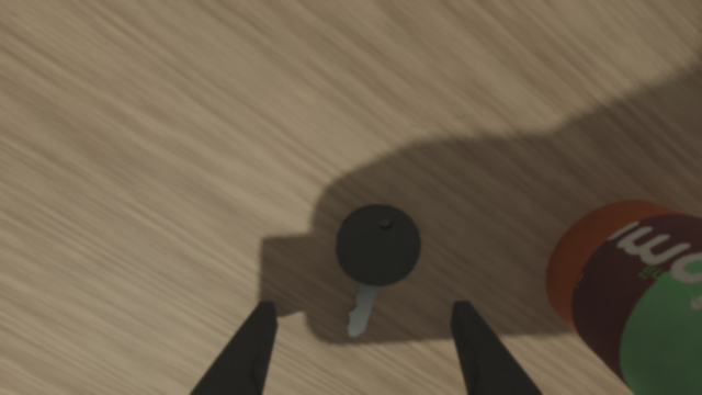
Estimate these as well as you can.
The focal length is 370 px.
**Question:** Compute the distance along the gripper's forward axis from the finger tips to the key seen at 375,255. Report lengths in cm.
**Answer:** approximately 0.8 cm

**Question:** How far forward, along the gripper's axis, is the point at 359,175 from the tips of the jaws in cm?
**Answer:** approximately 1.9 cm

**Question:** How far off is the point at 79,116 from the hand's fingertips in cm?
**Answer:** approximately 10.5 cm

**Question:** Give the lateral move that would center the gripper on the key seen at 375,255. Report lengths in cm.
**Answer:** 0.4 cm right

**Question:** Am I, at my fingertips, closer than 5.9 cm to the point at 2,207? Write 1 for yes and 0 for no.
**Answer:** 0

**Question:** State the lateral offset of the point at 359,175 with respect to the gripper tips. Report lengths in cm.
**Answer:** 0.2 cm left

